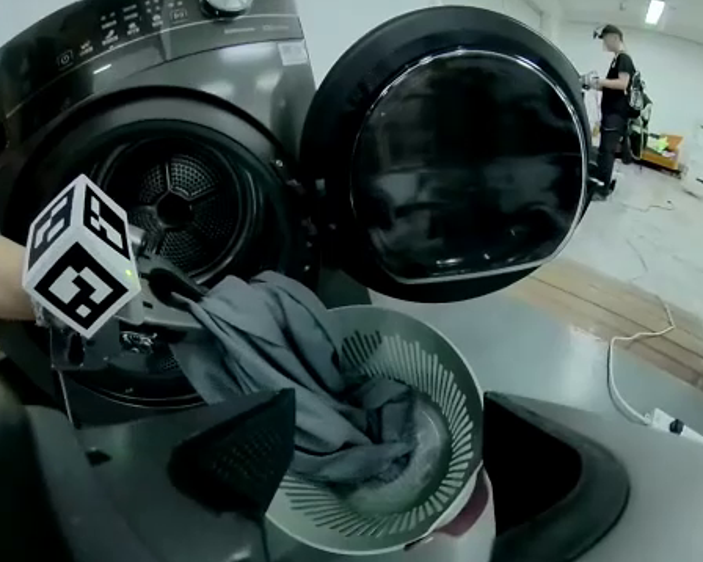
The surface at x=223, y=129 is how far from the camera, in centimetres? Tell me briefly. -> The z-distance from the camera to the surface at x=223, y=129 is 26.6 centimetres.
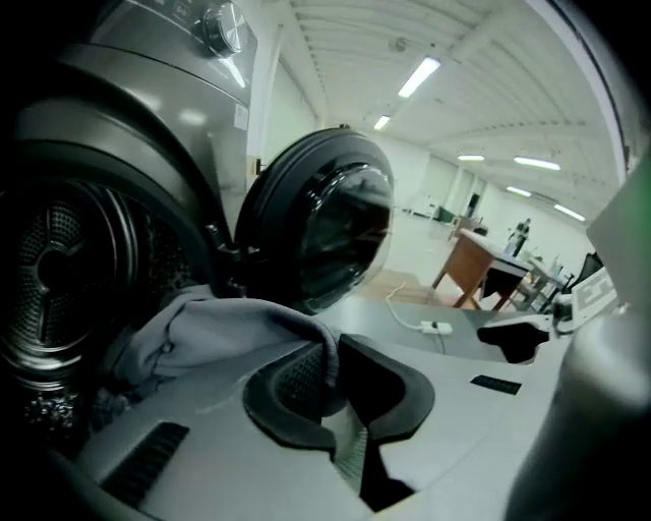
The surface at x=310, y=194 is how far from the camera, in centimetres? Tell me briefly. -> The z-distance from the camera to the surface at x=310, y=194 is 20.8 centimetres.
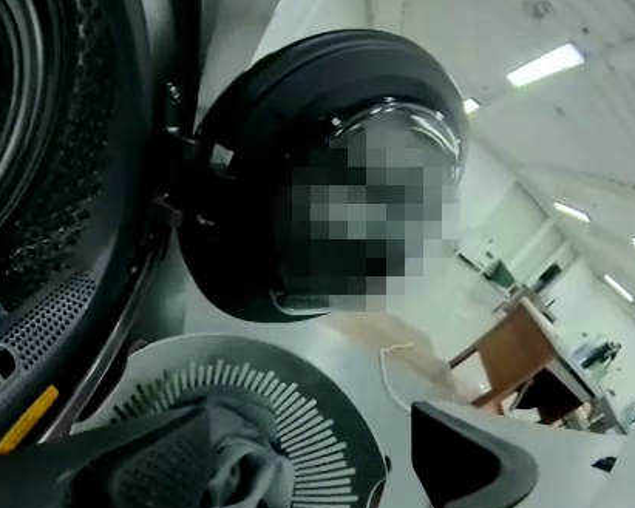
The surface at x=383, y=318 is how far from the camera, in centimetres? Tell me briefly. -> The z-distance from the camera to the surface at x=383, y=318 is 133.0 centimetres.
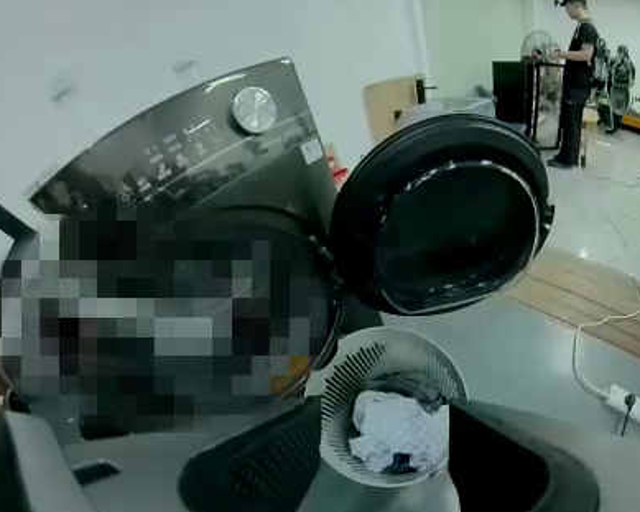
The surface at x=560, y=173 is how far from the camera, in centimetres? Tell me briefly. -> The z-distance from the camera to the surface at x=560, y=173 is 167.8 centimetres.
